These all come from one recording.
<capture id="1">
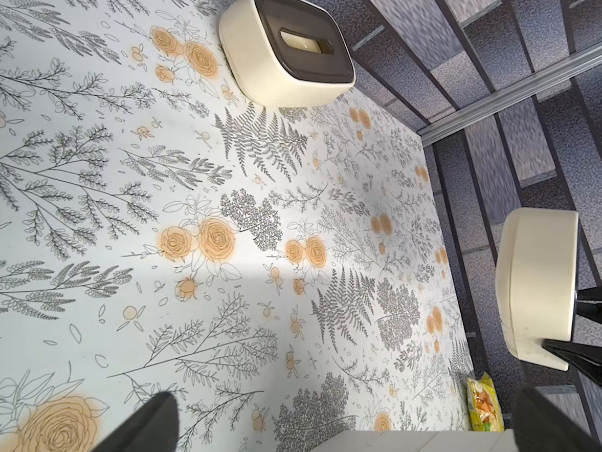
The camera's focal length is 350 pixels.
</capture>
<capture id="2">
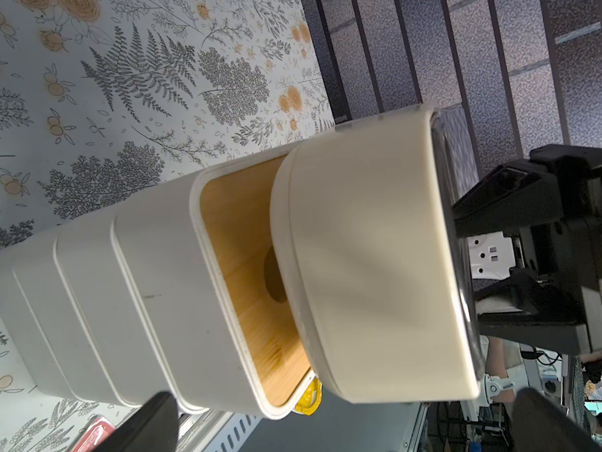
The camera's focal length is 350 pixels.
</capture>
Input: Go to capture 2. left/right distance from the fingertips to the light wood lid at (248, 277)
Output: left: 45 millimetres
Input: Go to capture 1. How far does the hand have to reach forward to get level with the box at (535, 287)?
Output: 211 millimetres
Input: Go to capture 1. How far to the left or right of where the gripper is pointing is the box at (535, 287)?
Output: right: 194 millimetres
